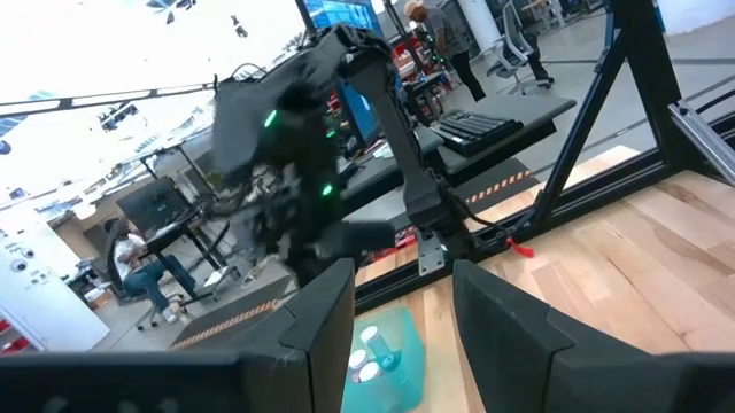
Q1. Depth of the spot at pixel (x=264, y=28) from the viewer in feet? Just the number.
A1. 12.8

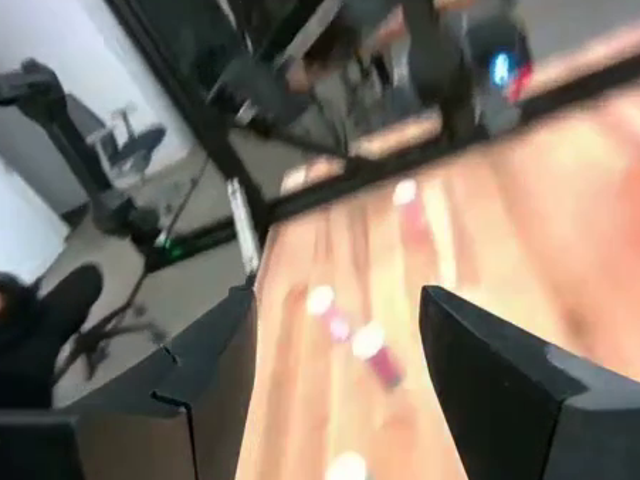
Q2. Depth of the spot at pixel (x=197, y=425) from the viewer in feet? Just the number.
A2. 0.2

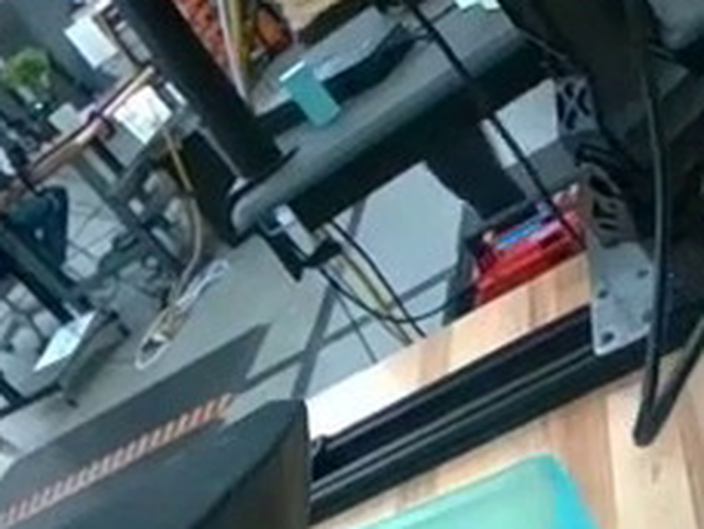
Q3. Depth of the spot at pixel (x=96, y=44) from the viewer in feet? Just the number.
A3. 16.8

